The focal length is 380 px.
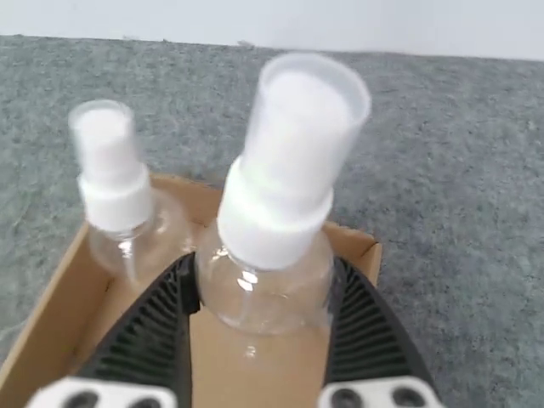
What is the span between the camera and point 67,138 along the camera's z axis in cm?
31.5

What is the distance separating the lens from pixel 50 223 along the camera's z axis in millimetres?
277

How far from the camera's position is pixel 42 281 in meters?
0.258

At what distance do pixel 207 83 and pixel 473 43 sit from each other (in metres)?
0.267

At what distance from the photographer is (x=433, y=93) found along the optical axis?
347 millimetres

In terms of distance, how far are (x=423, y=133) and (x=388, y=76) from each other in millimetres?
71

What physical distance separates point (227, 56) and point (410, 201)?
0.222 m

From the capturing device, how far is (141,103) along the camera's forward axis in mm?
341

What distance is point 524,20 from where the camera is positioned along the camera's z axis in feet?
1.178

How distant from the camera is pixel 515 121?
330 millimetres

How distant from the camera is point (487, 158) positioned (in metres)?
0.311

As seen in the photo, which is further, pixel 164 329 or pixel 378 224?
pixel 378 224

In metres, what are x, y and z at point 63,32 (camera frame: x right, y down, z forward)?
(-0.224, -0.179, 0.398)

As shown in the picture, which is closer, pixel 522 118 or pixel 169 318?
pixel 169 318

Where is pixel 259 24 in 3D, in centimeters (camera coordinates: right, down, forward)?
(-1.9, -17.8, 37.8)

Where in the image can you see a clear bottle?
(272,212)

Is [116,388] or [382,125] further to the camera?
[382,125]

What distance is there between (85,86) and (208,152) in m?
0.139
